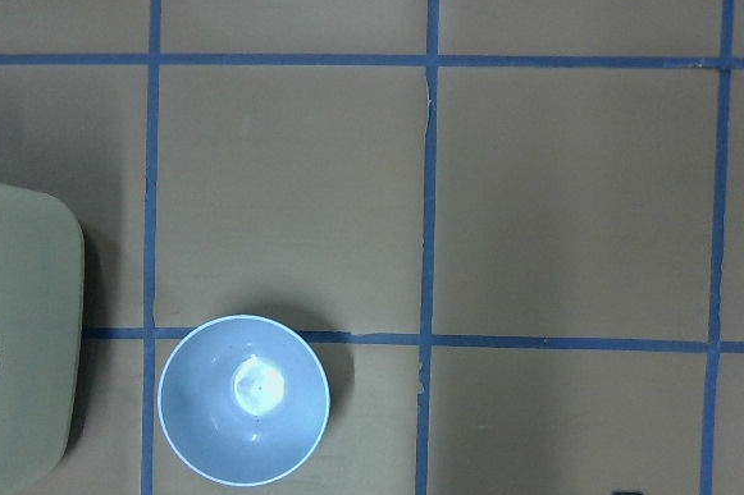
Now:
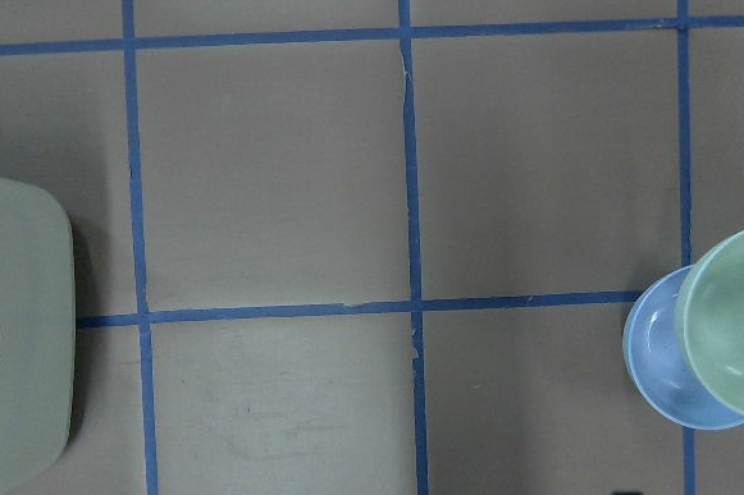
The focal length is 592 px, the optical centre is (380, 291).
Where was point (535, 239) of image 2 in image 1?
[554, 280]
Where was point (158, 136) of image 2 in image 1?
[176, 151]
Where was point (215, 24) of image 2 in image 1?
[240, 42]
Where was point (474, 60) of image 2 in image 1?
[501, 91]
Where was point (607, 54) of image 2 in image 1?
[642, 91]
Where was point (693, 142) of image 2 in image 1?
[728, 188]
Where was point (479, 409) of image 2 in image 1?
[483, 452]
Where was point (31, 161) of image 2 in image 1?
[50, 170]
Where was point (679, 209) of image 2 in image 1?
[709, 257]
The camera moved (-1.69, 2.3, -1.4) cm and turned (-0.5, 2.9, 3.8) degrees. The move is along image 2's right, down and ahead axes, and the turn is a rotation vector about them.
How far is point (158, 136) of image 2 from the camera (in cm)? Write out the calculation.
Match in image 1: (176, 151)
Lens distortion: small
With the camera's turn undone = (176, 151) rotated by (0.5, -2.9, -3.8) degrees = (132, 158)
Shift in x = 132 - 158 = -26 px
Pixels from centre = 132 - 380 = -248 px
Depth = (focal length * move right - pixels from centre * move ahead) / shift = (592 * (-1.69) - (-248) * (-1.4)) / (-26) = (-1000.48 - 347.2) / (-26) = -1347.68 / (-26) = 51.8 cm
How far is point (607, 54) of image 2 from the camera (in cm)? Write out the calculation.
Match in image 1: (642, 91)
Lens distortion: small
With the camera's turn undone = (642, 91) rotated by (0.5, -2.9, -3.8) degrees = (594, 74)
Shift in y = 74 - 54 = 20 px
Pixels from centre = 74 - 291 = -217 px
Depth = (focal length * move down - pixels from centre * move ahead) / shift = (592 * 2.3 - (-217) * (-1.4)) / 20 = (1361.6 - 303.8) / 20 = 1057.8 / 20 = 52.9 cm
